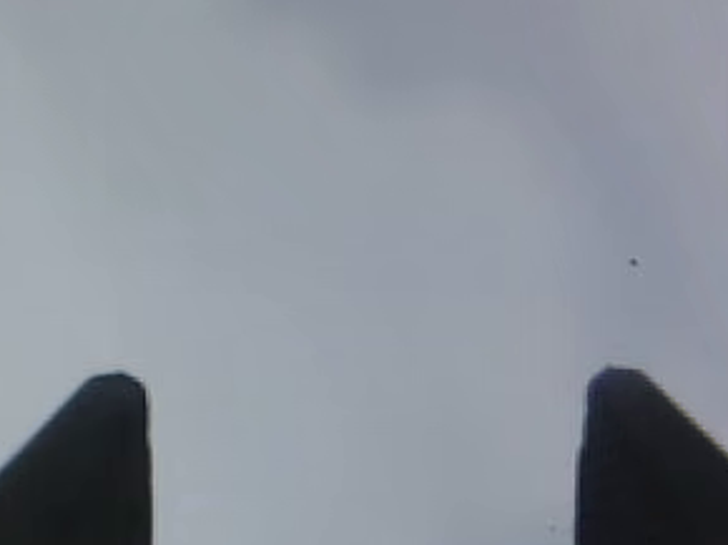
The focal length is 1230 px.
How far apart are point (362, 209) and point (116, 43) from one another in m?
0.078

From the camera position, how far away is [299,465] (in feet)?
1.045

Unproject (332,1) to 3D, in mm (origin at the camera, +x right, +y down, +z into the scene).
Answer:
(-8, -73, 326)

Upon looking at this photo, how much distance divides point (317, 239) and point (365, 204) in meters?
0.016

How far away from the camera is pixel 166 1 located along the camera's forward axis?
0.321 m

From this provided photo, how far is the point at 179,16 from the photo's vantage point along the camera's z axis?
32.1 cm

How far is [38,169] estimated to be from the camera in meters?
0.316

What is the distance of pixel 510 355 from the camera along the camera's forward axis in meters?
0.326

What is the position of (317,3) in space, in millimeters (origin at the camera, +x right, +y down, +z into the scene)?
(-12, -72, 326)

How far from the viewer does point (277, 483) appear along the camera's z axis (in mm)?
318

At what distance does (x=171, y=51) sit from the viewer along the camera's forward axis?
321mm

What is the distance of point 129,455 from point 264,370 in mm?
209

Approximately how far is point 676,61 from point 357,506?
146 mm

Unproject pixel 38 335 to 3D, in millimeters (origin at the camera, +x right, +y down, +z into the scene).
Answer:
(-82, 16, 314)

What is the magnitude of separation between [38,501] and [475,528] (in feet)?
0.785

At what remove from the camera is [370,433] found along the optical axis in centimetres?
32.1

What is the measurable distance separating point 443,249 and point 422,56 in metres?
0.052

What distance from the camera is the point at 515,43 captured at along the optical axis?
0.330m
